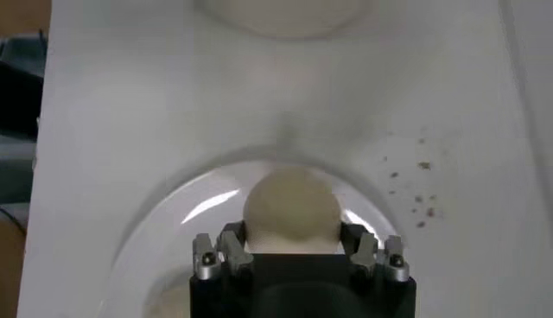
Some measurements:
The distance between the lens and point (461, 154) is 14.1 inches.
The camera is separated from point (455, 76) by 14.9 inches.
Seen from the camera, point (505, 75) lies at a depth of 15.1 inches.
Relative to the camera, point (480, 164) sits at a depth of 14.1 inches.
A string stretched from point (17, 297) to point (480, 164) would measure 52.5 inches.
Depth-wise, of point (17, 297) and point (467, 66), the nearer is point (467, 66).
distance from point (505, 75) to point (455, 76) is roughly 2.9 inches
In camera coordinates, point (493, 228) has a depth of 13.6 inches.
